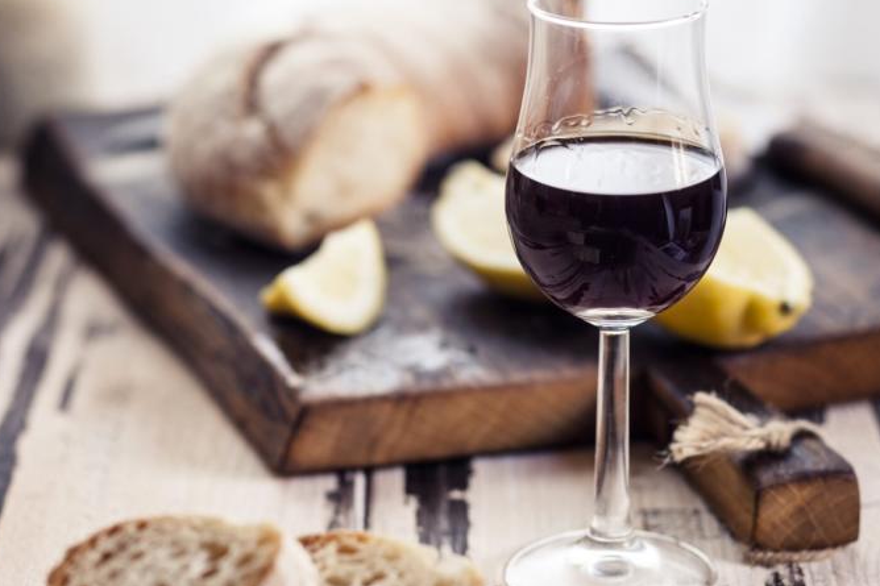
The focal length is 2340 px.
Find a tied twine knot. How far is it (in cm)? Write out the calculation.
Pixel: (730, 431)
Opposite edges: (675, 431), (818, 429)
Size in pixels = sqrt((818 - 675)^2 + (431 - 429)^2) = 143 px
Actual size ≈ 4.0 cm
Distance = focal length * actual size / size in pixels = 2340 * 4.0 / 143 = 65.5 cm
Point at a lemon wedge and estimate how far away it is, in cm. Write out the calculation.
Pixel: (744, 289)
Opposite edges: (689, 340), (791, 242)
Size in pixels = sqrt((791 - 689)^2 + (340 - 242)^2) = 141 px
Actual size ≈ 4.2 cm
Distance = focal length * actual size / size in pixels = 2340 * 4.2 / 141 = 69.7 cm
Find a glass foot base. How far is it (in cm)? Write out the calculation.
Pixel: (609, 577)
Opposite edges: (503, 577), (717, 580)
Size in pixels = sqrt((717 - 503)^2 + (580 - 577)^2) = 214 px
Actual size ≈ 5.7 cm
Distance = focal length * actual size / size in pixels = 2340 * 5.7 / 214 = 62.3 cm
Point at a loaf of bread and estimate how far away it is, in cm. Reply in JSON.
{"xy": [349, 111], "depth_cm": 80.0}
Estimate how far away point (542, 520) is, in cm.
66.7
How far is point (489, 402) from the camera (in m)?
0.694
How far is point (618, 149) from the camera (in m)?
0.592
